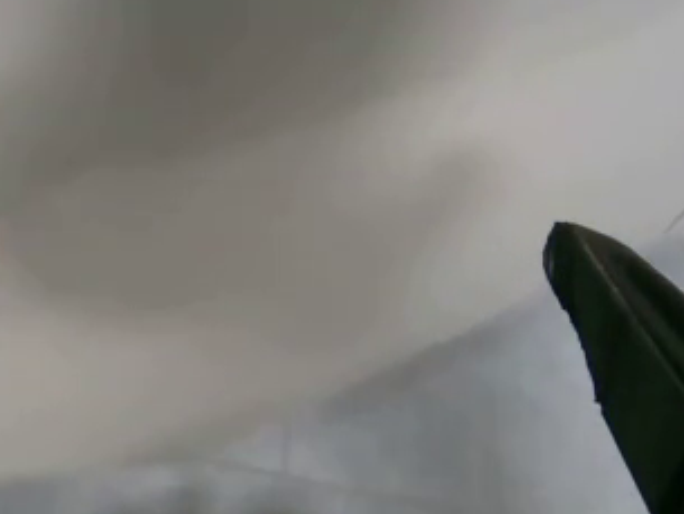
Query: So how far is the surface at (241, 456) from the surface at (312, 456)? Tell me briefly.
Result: approx 0.070 m
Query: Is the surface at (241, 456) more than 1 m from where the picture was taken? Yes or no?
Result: No
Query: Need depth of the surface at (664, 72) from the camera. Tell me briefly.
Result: Depth: 0.339 m.
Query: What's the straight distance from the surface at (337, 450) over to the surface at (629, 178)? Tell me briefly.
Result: Around 0.361 m.
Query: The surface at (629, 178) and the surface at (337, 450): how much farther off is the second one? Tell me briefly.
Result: Estimated 0.227 m.
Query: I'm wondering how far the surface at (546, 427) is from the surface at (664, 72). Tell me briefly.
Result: ~0.390 m
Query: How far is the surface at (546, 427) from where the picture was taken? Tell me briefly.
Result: Roughly 0.657 m from the viewpoint.
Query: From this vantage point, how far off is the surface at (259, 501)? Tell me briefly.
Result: 0.686 m, roughly.
